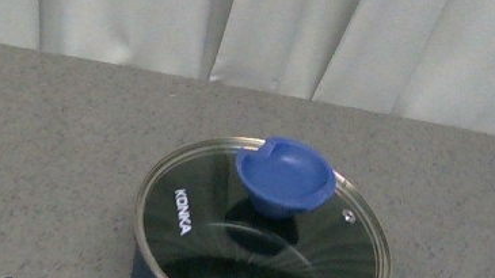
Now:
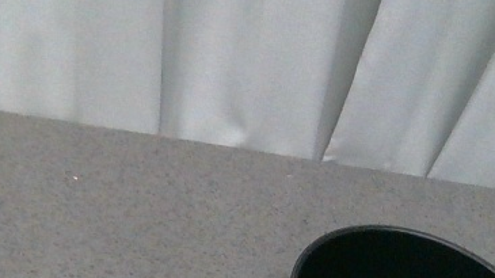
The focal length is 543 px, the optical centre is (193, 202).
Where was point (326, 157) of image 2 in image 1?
[212, 77]
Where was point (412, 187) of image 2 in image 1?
[295, 109]
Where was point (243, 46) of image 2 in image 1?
out of view
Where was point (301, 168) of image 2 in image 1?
[186, 88]
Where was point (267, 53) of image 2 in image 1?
out of view
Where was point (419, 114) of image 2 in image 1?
[303, 35]
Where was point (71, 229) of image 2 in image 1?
out of view
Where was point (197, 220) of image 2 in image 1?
[69, 138]
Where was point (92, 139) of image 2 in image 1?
out of view
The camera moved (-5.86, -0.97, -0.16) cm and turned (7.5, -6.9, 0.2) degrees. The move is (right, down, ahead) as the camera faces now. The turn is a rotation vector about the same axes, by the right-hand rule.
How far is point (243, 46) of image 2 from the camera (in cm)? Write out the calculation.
In image 1: out of view, so can't triangulate
Depth by eye ≈ 57.3 cm
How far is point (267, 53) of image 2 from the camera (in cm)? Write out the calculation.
In image 1: out of view, so can't triangulate
Depth by eye ≈ 56.4 cm
